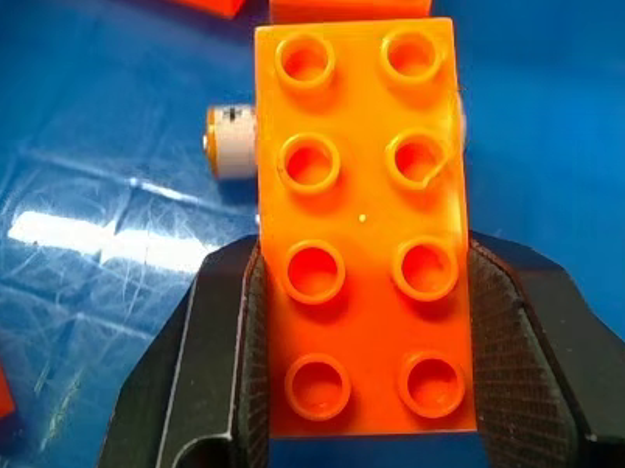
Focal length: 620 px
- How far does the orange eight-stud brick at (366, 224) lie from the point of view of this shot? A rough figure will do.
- Depth: 9 centimeters.
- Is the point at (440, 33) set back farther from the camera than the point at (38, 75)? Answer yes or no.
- no
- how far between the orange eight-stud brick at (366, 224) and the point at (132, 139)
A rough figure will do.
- approx 6 centimeters
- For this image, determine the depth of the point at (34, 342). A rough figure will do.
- It's roughly 11 centimeters from the lens.
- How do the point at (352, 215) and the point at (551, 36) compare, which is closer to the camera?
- The point at (352, 215) is in front.
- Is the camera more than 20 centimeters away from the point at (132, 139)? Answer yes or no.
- no
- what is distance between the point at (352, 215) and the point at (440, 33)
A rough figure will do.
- That's roughly 3 centimeters.
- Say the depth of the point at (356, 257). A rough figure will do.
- Its depth is about 9 centimeters.
